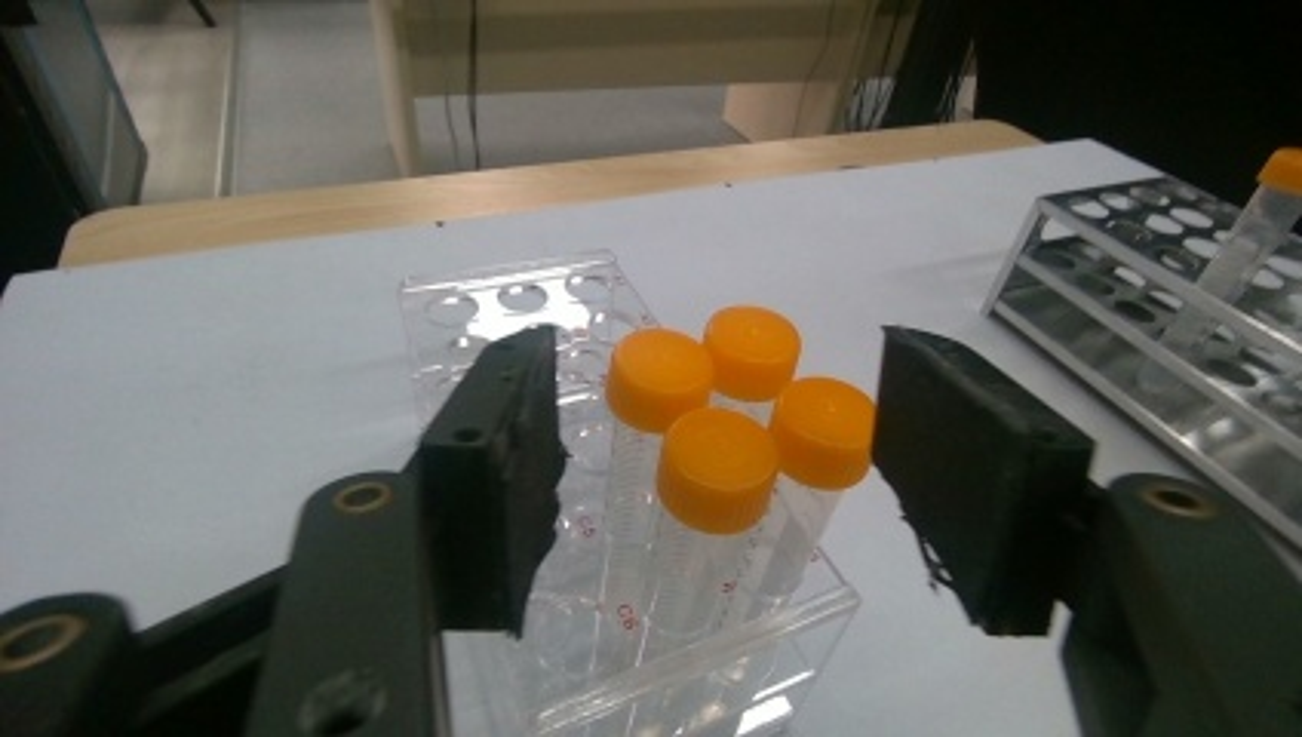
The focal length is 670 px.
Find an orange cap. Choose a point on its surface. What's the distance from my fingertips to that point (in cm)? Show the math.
Where the fingertips would meet: at (710, 380), depth ≈ 11.2 cm
Orange cap: at (717, 477), depth ≈ 11.2 cm
Forward = object depth − fingertip depth = 11.2 − 11.2 = 0.0 cm
Right of the fingertips ≈ 0.1 cm
Down from the fingertips ≈ 1.6 cm
Total distance = √(forward² + right² + down²) = √(0.0² + 0.1² + 1.6²) = 1.6 cm
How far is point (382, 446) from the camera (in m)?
0.264
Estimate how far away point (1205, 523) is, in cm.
6.2
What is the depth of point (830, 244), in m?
0.422
